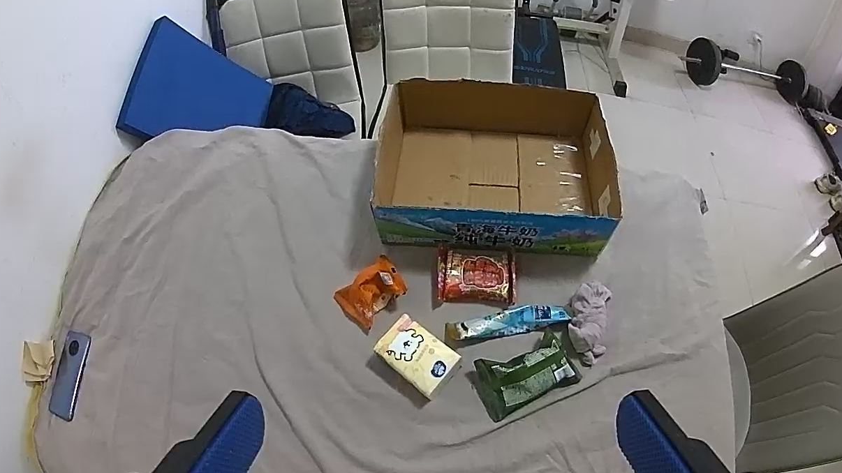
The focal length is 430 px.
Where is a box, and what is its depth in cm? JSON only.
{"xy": [477, 163], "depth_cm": 67.7}
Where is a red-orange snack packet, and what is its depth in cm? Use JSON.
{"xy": [469, 273], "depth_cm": 56.7}
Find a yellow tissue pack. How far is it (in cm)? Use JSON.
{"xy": [410, 349], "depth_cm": 50.0}
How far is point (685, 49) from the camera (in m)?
2.019
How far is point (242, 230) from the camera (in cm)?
61.9
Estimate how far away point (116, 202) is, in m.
0.631
